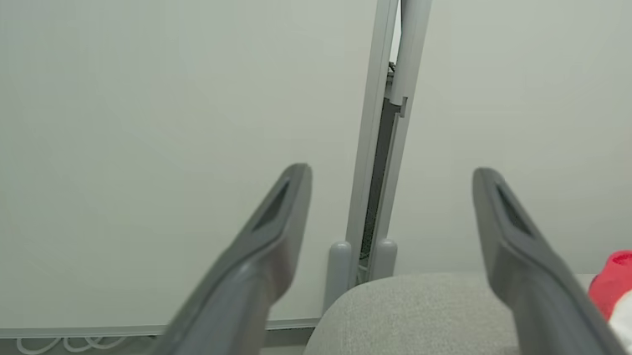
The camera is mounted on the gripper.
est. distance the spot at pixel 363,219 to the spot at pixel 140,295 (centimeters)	38
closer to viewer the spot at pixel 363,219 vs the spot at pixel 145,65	spot at pixel 145,65
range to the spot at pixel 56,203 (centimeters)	66
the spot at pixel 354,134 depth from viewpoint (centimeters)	65
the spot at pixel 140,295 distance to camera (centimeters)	74
